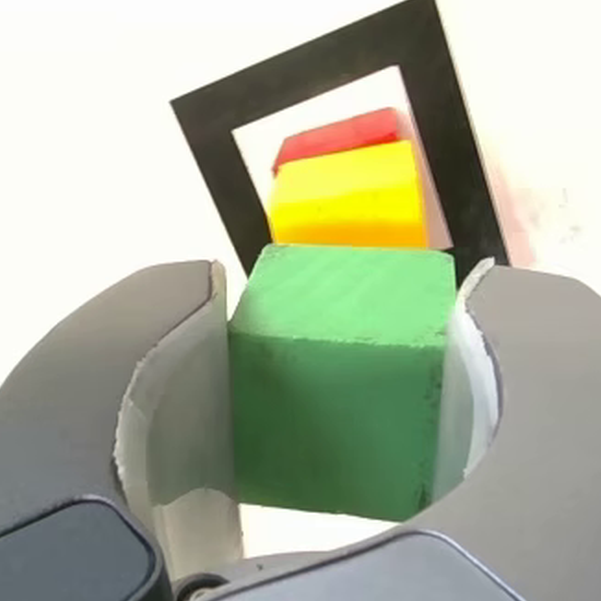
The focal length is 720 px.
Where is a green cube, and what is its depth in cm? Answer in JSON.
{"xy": [341, 382], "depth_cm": 11.5}
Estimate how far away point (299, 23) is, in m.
0.24
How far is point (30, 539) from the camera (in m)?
0.07
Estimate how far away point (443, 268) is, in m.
0.13
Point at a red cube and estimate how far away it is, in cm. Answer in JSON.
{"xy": [341, 133], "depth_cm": 24.9}
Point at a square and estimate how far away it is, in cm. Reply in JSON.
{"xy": [209, 133], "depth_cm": 26.5}
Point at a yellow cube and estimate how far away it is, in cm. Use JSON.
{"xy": [354, 194], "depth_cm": 18.5}
